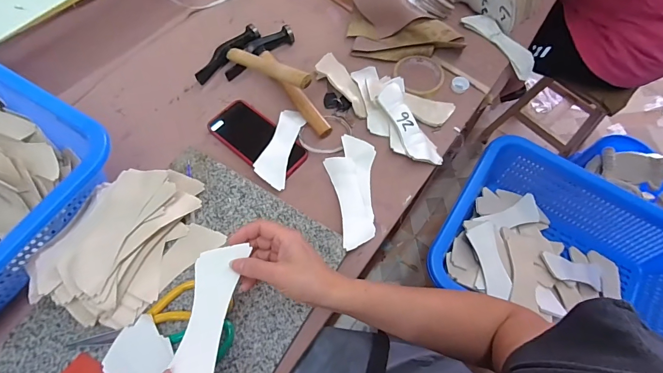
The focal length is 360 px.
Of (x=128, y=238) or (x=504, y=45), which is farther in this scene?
(x=504, y=45)

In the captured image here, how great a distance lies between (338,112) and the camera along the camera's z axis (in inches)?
24.19

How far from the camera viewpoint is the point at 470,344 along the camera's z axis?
0.376 m

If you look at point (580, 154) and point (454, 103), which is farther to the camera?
point (580, 154)

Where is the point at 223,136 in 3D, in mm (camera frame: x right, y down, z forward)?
(-178, -82, 584)

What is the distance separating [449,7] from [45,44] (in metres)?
0.712

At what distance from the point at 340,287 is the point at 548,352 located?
7.47 inches

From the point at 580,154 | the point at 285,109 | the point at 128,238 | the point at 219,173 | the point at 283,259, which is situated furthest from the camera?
the point at 580,154

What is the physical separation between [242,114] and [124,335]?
36.5 cm

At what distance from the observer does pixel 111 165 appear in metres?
0.555

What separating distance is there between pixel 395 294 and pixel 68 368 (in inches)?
15.59

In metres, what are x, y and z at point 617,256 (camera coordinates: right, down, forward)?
(0.565, 0.139, 0.703)

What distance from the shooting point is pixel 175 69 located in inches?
25.48

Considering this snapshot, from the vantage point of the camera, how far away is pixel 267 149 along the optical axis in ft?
1.856

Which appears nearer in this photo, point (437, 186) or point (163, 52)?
point (163, 52)

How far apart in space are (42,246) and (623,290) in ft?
3.144

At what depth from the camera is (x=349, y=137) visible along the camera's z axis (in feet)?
1.884

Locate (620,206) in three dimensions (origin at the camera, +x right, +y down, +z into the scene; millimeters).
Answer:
(526, 36, 647)

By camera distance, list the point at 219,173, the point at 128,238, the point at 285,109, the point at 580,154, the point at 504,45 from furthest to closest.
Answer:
the point at 580,154 → the point at 504,45 → the point at 285,109 → the point at 219,173 → the point at 128,238

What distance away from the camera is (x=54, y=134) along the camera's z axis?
1.713ft

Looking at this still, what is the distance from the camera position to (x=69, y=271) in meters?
0.413

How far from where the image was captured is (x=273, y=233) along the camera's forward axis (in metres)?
0.385

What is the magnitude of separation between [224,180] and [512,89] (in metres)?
1.137
